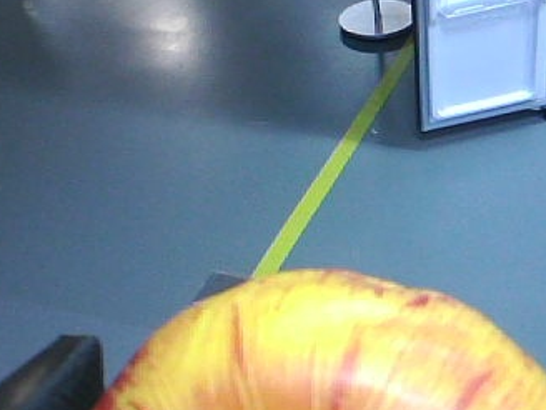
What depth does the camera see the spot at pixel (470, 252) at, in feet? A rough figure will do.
6

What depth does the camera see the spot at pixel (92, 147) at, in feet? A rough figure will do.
8

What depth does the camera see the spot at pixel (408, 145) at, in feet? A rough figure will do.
7

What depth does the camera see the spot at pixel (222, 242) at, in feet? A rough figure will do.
7

